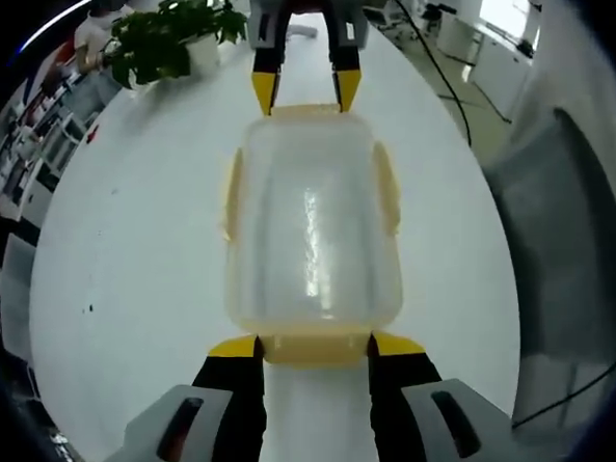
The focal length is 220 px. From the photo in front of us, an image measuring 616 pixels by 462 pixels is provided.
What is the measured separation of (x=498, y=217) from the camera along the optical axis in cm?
20.6

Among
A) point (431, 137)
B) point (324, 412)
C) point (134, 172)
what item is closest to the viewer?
point (324, 412)

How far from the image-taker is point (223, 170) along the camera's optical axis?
26.4cm

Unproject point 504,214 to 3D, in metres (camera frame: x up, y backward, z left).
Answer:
(0.025, -0.222, -0.281)

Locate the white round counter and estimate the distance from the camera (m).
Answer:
(133, 253), 0.227 m

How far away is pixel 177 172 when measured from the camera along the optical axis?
10.78 inches

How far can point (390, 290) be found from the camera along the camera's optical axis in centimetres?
17.7

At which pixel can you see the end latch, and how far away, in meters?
(315, 347), 0.101 meters

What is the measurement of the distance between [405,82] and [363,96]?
0.12 metres

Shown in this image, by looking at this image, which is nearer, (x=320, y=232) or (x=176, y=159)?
(x=320, y=232)

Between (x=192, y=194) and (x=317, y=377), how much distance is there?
251 millimetres

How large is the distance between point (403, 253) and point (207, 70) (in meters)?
0.56

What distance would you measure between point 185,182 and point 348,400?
1.041ft

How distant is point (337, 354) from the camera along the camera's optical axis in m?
0.10

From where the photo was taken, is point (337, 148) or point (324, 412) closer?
point (324, 412)

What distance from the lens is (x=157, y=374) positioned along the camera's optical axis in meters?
0.17

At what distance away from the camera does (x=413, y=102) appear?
0.991ft

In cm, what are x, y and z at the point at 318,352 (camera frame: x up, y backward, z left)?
(-6.2, -10.1, -0.5)

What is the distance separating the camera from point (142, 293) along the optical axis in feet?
0.67
